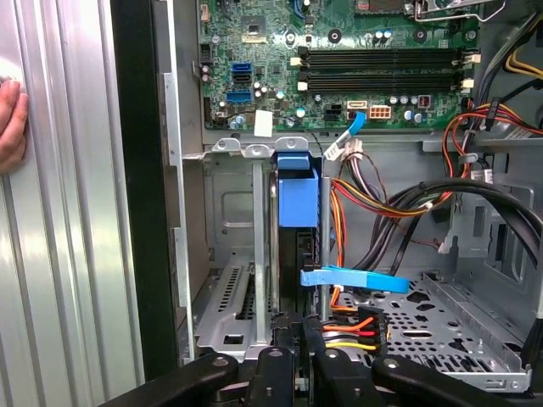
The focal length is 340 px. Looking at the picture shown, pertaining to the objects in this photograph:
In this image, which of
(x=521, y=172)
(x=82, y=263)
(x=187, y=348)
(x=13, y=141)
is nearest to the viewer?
(x=187, y=348)

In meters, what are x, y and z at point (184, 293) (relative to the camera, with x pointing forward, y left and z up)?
(0.181, 0.047, -0.047)

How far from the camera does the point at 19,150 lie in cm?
33.0

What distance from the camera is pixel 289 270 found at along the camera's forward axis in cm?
19.2

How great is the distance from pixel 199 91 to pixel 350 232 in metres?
0.199

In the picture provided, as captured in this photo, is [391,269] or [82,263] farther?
[82,263]

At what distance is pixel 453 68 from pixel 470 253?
163 millimetres

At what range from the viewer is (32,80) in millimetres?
326

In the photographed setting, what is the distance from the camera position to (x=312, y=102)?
0.304m

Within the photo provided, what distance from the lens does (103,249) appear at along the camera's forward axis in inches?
13.98

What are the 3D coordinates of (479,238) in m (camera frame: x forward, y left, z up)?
(0.281, -0.176, -0.026)

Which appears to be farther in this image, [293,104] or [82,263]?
[82,263]

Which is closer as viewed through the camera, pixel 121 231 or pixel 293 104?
pixel 293 104

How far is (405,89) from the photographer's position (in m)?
0.296

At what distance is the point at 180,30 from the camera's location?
255mm

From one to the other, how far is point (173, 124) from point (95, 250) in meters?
0.252

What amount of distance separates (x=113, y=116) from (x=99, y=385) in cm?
30.4

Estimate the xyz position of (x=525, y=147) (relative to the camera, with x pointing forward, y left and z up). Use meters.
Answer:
(0.235, -0.180, 0.043)

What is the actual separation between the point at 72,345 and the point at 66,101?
0.267 metres

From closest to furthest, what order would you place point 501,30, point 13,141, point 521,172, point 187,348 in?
point 187,348 → point 521,172 → point 501,30 → point 13,141

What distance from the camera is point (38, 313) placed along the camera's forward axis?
0.370 m

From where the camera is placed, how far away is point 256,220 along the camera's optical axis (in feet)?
0.614

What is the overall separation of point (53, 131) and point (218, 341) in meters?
0.277
